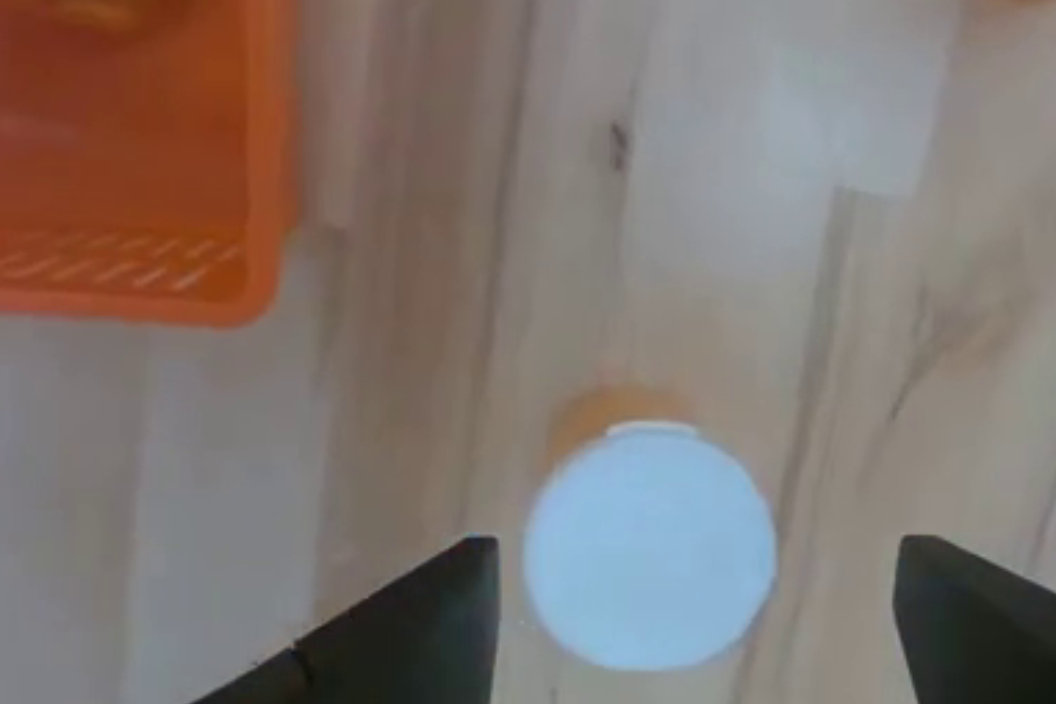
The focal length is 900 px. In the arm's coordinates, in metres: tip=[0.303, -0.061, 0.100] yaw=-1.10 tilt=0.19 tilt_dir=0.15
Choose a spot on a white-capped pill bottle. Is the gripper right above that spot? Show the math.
White-capped pill bottle: pixel (649, 555)
Spot straight below the gripper: (661, 472)
Gap right in the picture ≈ -0.002 m
Gap up in the picture ≈ -0.015 m
Picture right, in the arm's axes = (cos(yaw), sin(yaw)) = (cos(-1.10), sin(-1.10)) = (0.454, -0.891)
Picture up, in the arm's axes = (-sin(yaw), cos(yaw)) = (0.891, 0.454)
Move = gap right · picture right + gap up · picture up = -0.002 · (0.454, -0.891) + (-0.015) · (0.891, 0.454) = (-0.014, -0.005) m
Goal = tip + move = (0.303, -0.061) + (-0.014, -0.005) = (0.289, -0.066) m
Distance to move = √((-0.014)² + (-0.005)²) = 0.015 m
Lined up (within 0.02 m)? 0.015 < 0.02, so yes
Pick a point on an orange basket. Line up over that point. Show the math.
Orange basket: pixel (31, 217)
Spot straight below the gripper: (661, 472)
Gap right in the picture ≈ -0.137 m
Gap up in the picture ≈ 0.045 m
Picture right, in the arm's axes = (cos(yaw), sin(yaw)) = (cos(-1.10), sin(-1.10)) = (0.454, -0.891)
Picture up, in the arm's axes = (-sin(yaw), cos(yaw)) = (0.891, 0.454)
Move = gap right · picture right + gap up · picture up = -0.137 · (0.454, -0.891) + 0.045 · (0.891, 0.454) = (-0.022, 0.142) m
Goal = tip + move = (0.303, -0.061) + (-0.022, 0.142) = (0.281, 0.081) m
Distance to move = √((-0.022)² + 0.142²) = 0.144 m
Already lined up (within 0.02 m)? 0.144 ≥ 0.02, so no
